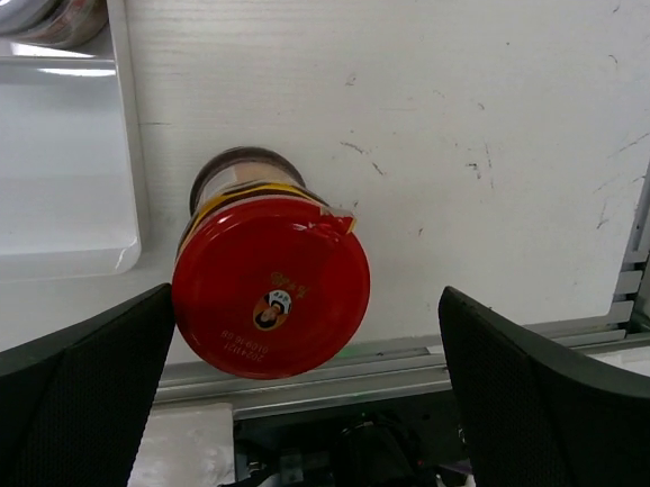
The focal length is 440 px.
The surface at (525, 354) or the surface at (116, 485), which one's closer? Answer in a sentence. Comparing how far the surface at (116, 485) and the surface at (525, 354) are from the camera, the nearer is the surface at (525, 354).
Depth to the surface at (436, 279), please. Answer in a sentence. The surface at (436, 279) has a depth from the camera of 31.7 cm.
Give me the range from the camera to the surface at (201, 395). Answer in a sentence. In camera coordinates, the surface at (201, 395) has a depth of 30.9 cm.
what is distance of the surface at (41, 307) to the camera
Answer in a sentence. The surface at (41, 307) appears at a camera distance of 25.8 cm.
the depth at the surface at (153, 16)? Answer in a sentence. The distance from the camera to the surface at (153, 16) comes out to 22.4 cm.
